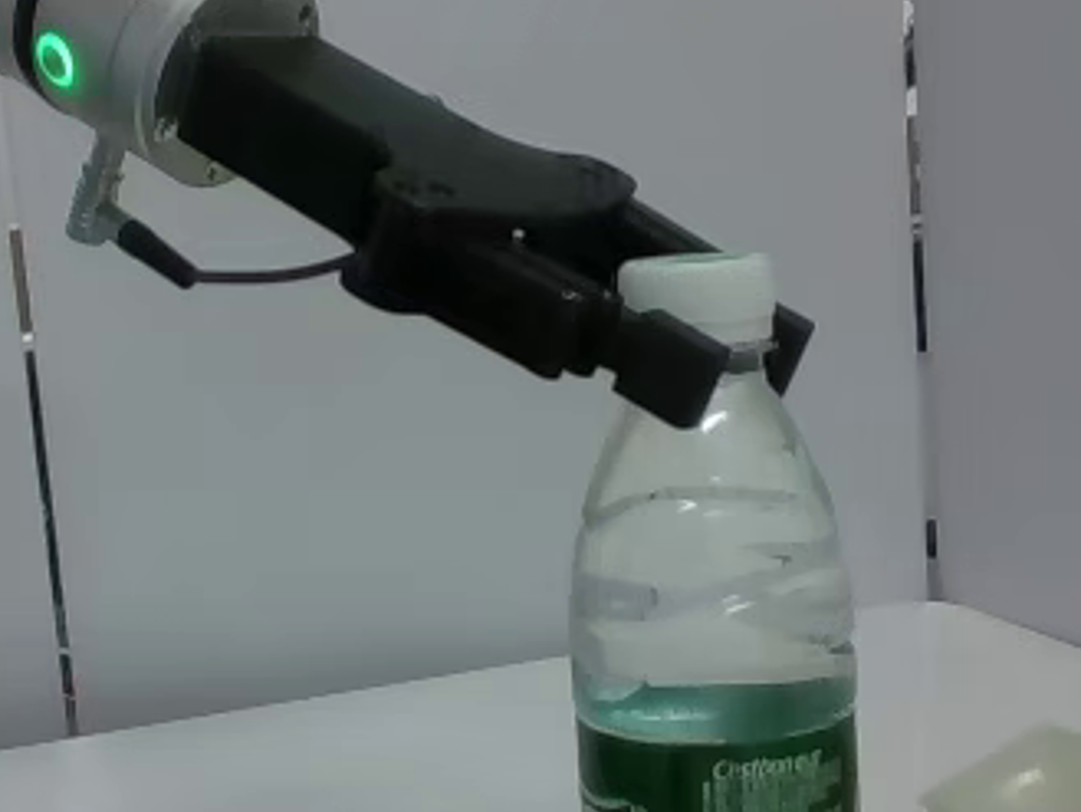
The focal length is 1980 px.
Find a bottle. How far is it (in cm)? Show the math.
Pixel: (717, 741)
Edges: (577, 704), (853, 695)
Span in the image = √((853 - 577)² + (704 - 695)²) = 276 px
Real span ≈ 6.0 cm
Depth = focal length × real span / span in the image = 1980 × 6.0 / 276 = 43.0 cm
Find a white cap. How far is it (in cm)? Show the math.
Pixel: (724, 297)
Edges: (622, 297), (773, 297)
Span in the image = 773 - 622 = 151 px
Real span ≈ 3.3 cm
Depth = focal length × real span / span in the image = 1980 × 3.3 / 151 = 43.3 cm
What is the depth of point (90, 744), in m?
0.814
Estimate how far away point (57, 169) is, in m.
0.826
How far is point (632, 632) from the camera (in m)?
0.430
